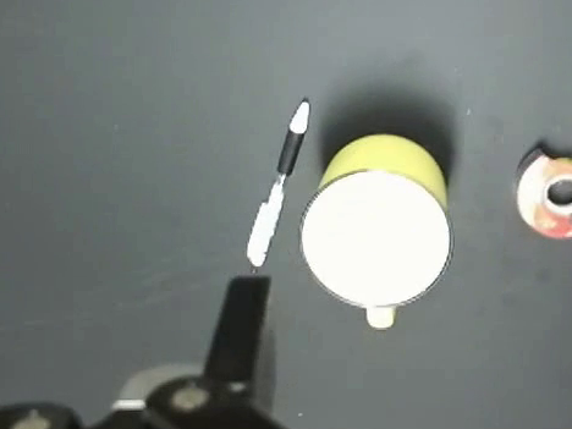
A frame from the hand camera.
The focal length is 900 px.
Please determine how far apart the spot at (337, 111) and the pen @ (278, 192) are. 2.9 inches
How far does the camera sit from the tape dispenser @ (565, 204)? 23.7 inches
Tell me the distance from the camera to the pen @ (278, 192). 25.2 inches
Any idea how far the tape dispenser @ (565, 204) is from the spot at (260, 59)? 9.1 inches
